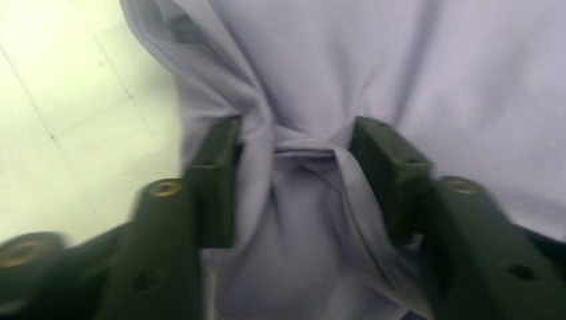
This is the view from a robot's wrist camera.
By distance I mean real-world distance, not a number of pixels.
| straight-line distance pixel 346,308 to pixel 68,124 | 112 mm |
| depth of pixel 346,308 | 90 mm |
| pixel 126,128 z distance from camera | 102 mm |
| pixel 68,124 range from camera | 100 mm |
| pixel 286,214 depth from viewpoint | 93 mm |
